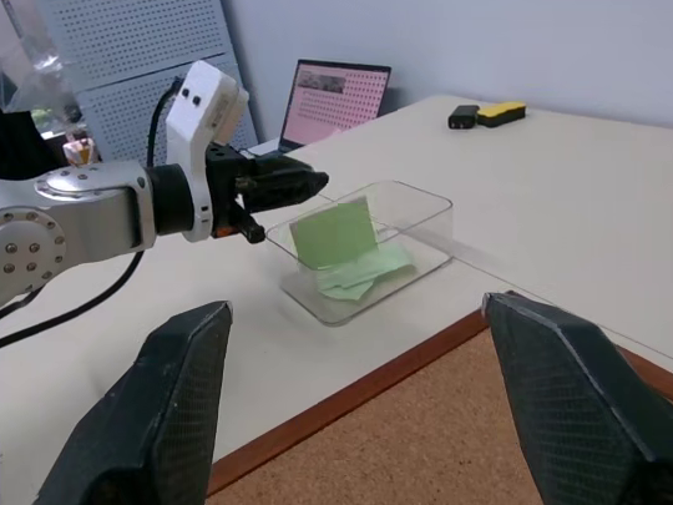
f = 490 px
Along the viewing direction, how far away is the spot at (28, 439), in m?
0.347 metres
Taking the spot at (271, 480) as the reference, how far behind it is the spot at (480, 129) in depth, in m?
0.488 metres
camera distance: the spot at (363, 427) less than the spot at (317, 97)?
Yes
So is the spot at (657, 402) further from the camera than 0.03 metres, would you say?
Yes
